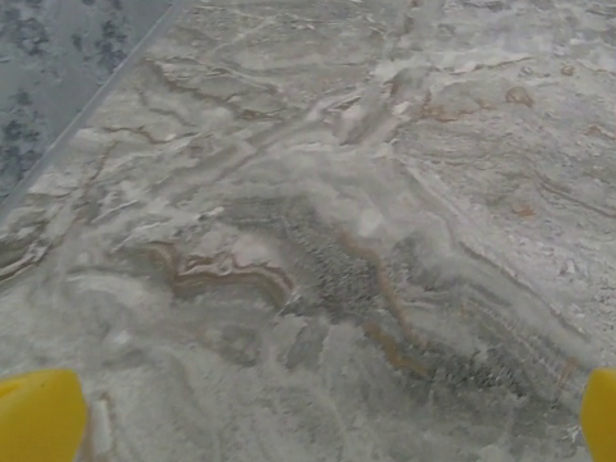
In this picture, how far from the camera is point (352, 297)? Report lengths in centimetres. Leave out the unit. 20.4
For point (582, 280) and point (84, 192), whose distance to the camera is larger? point (84, 192)
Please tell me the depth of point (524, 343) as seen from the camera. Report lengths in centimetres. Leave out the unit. 18.2
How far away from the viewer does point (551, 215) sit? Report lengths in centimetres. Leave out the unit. 21.1
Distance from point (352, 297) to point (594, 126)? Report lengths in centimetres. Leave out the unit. 14.7
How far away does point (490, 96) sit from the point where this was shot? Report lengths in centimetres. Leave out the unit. 25.8
